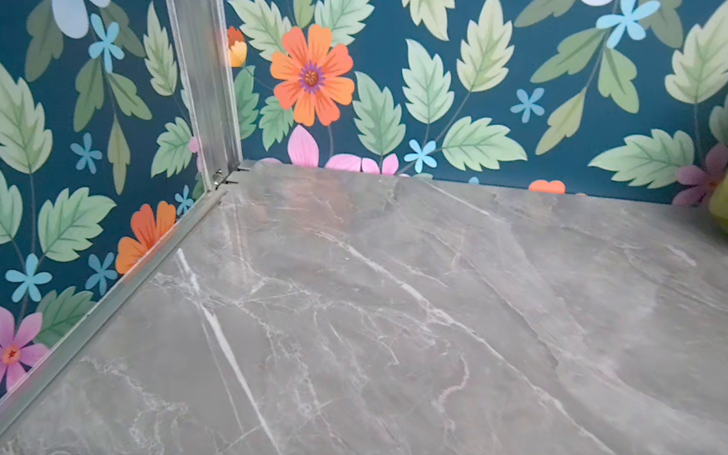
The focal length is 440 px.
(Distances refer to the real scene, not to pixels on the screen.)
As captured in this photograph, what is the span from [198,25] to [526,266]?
1.231 feet

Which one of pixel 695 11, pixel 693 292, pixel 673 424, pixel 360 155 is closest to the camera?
pixel 673 424

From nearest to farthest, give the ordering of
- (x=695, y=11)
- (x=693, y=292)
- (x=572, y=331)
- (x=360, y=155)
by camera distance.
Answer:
(x=572, y=331), (x=693, y=292), (x=695, y=11), (x=360, y=155)

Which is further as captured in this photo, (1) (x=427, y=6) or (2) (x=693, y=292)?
(1) (x=427, y=6)

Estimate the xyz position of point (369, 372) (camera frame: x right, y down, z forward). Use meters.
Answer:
(0.002, 0.078, 0.240)

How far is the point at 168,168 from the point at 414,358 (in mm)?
334

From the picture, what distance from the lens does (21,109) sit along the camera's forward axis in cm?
28.9

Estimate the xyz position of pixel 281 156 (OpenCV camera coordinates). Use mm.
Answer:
(-99, -73, 512)

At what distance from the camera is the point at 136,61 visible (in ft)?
1.30

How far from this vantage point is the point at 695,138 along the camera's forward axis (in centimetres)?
41.7

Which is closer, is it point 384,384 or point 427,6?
point 384,384

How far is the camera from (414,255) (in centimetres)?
33.7

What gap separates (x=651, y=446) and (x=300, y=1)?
422 mm

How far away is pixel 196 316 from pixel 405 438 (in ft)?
0.50

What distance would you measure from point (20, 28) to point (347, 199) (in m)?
0.26

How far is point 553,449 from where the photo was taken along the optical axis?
8.04 inches

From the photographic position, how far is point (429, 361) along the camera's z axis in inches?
9.75

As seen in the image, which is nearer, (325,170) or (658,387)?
(658,387)

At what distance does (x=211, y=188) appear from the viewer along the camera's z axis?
0.52m

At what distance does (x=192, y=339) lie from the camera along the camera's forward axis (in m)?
0.26

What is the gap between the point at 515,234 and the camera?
36.2cm

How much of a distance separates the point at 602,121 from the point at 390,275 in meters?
0.25

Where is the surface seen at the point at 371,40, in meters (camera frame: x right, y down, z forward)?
(0.004, -0.160, 0.438)
